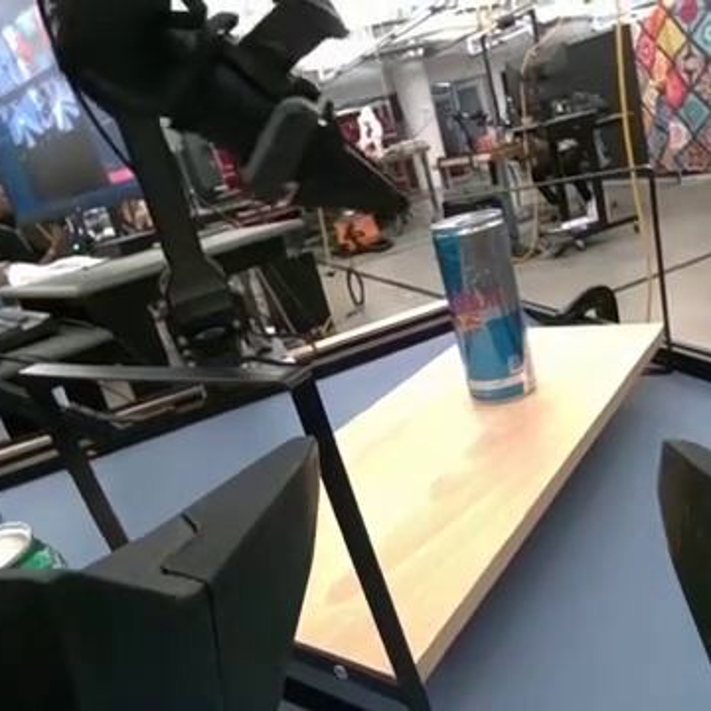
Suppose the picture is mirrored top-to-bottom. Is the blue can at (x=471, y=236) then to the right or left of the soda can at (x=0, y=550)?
Right.
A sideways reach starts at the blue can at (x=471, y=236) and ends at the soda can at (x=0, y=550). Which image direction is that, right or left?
Left.
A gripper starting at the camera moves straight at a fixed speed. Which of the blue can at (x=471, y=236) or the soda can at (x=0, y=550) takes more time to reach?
The blue can.
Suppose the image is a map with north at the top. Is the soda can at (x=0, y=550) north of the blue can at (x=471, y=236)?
No.
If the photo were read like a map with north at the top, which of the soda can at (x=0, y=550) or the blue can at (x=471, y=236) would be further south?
The soda can.
